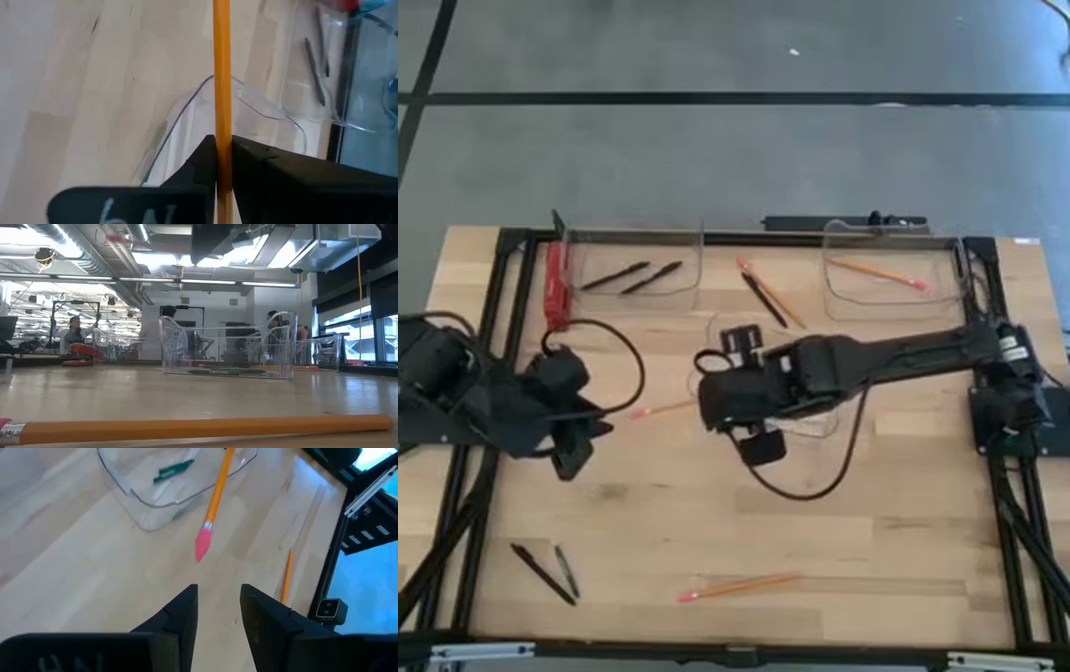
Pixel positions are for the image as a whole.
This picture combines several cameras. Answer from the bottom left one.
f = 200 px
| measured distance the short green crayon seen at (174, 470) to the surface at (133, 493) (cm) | 10.0 |
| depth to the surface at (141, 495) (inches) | 15.1 |
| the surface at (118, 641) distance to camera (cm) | 3.6 |
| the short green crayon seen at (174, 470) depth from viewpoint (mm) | 415 |
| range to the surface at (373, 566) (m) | 1.721 |
